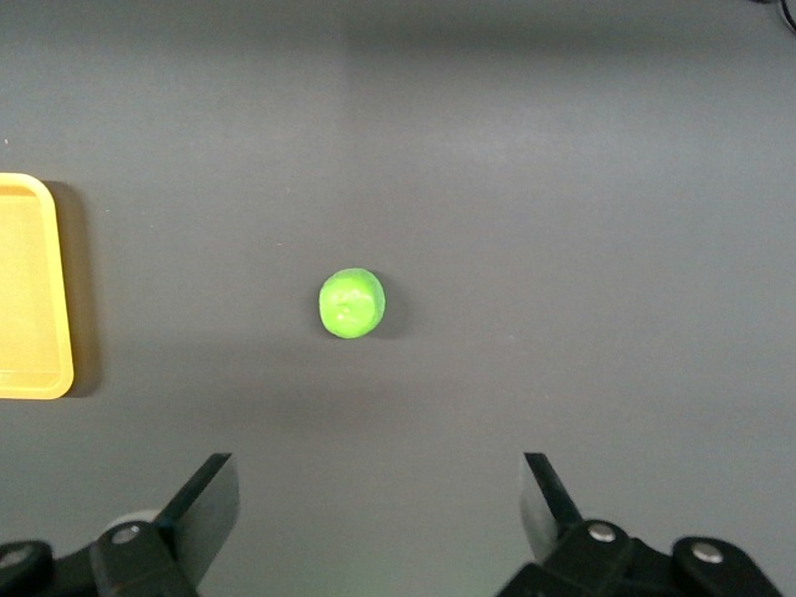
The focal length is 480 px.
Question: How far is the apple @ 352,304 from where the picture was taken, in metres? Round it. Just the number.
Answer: 0.50

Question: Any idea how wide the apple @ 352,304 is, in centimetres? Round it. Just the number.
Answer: 7

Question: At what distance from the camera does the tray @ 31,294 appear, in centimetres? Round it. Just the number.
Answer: 58

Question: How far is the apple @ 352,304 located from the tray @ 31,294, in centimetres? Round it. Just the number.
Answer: 41

